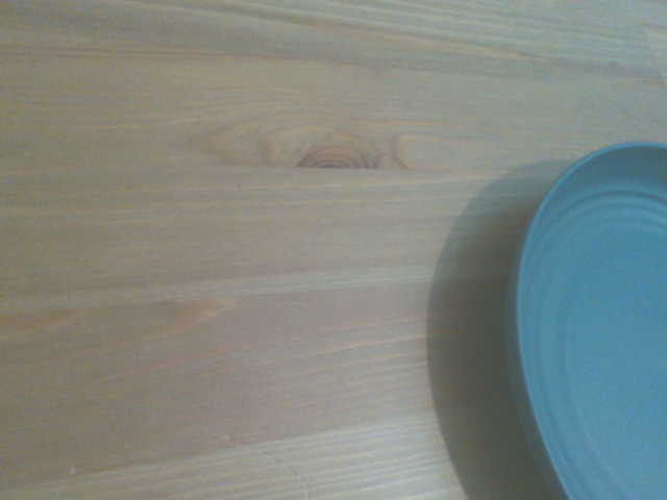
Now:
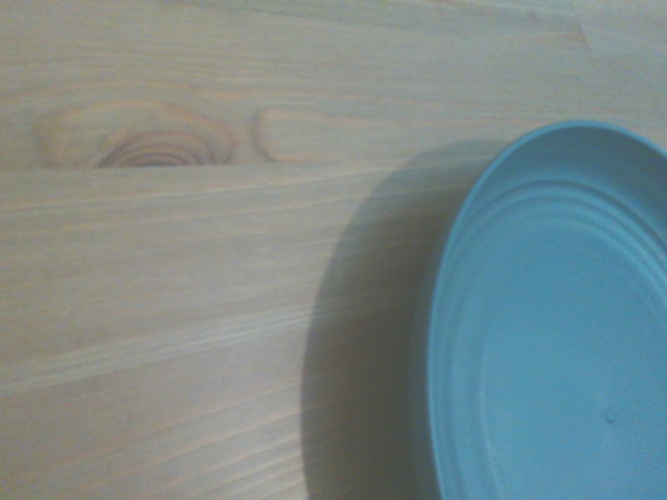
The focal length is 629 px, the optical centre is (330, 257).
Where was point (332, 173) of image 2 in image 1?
[449, 178]
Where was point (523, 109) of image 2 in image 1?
[604, 138]
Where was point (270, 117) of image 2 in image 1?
[404, 138]
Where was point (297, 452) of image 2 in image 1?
[424, 363]
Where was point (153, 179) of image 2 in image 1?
[329, 176]
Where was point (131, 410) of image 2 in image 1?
[318, 316]
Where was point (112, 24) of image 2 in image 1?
[304, 79]
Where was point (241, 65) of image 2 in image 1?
[384, 104]
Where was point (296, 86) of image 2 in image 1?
[422, 118]
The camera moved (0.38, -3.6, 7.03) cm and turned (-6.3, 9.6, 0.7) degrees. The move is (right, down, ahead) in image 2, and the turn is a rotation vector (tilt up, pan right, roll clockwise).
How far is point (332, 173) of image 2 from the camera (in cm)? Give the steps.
Match in image 1: (449, 178)
Lens distortion: small
With the camera's turn undone = (449, 178) rotated by (6.3, -9.6, -0.7) degrees = (342, 108)
Disparity in y = 108 - 173 = -65 px
Pixels from centre = 108 - 257 = -149 px
Depth = (focal length * move down - pixels from centre * move ahead) / disparity = (629 * (-3.6) - (-149) * 7.03) / (-65) = (-2264.4 - (-1047.47)) / (-65) = -1216.93 / (-65) = 18.7 cm
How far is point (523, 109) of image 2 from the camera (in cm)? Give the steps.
Match in image 1: (604, 138)
Lens distortion: small
With the camera's turn undone = (604, 138) rotated by (6.3, -9.6, -0.7) degrees = (490, 71)
Disparity in y = 71 - 109 = -38 px
Pixels from centre = 71 - 257 = -186 px
Depth = (focal length * move down - pixels from centre * move ahead) / disparity = (629 * (-3.6) - (-186) * 7.03) / (-38) = (-2264.4 - (-1307.58)) / (-38) = -956.82 / (-38) = 25.2 cm
